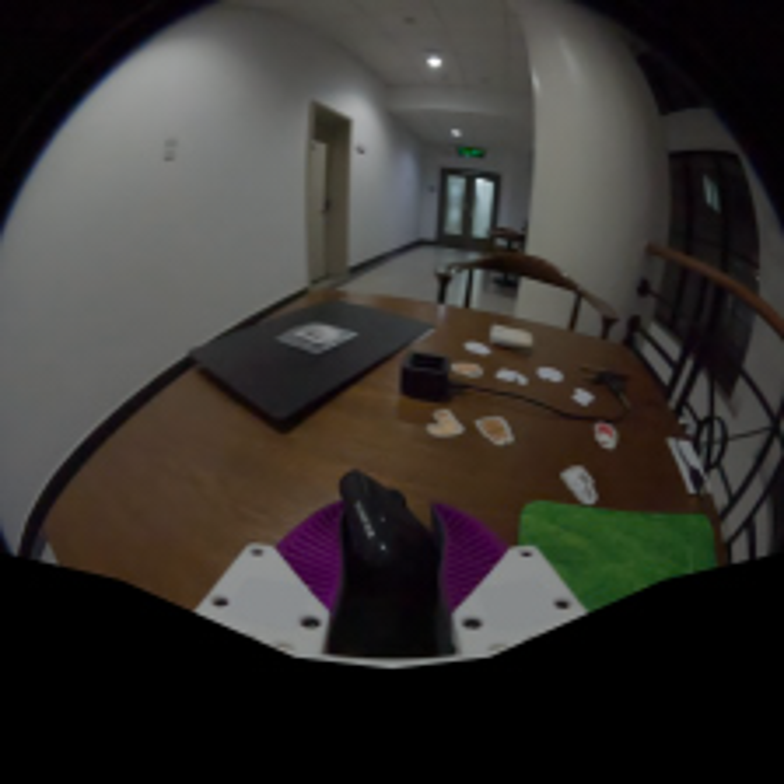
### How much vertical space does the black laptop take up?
roughly 17 mm

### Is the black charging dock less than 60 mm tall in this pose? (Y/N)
Y

